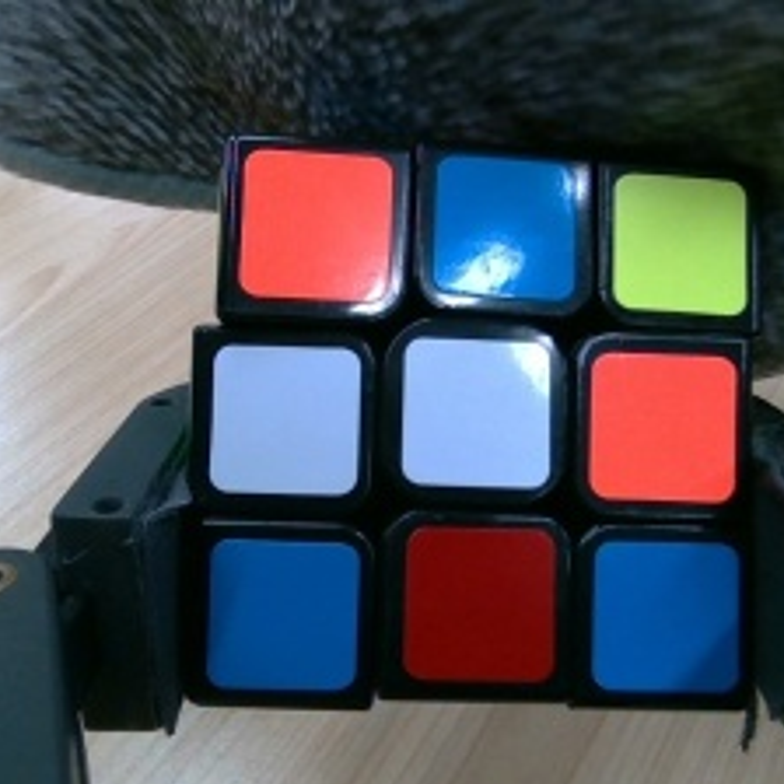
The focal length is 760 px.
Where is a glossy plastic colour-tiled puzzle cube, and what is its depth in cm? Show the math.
Position in the image: (467, 453)
Endpoints: (195, 420), (744, 436)
Size in the image = √((744 − 195)² + (436 − 420)²) = 549 px
Real size ≈ 5.9 cm
Depth = focal length × real size ÷ size in the image = 760 × 5.9 ÷ 549 = 8.2 cm
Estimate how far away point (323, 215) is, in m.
0.082
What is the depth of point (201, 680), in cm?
8.0
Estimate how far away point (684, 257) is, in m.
0.082
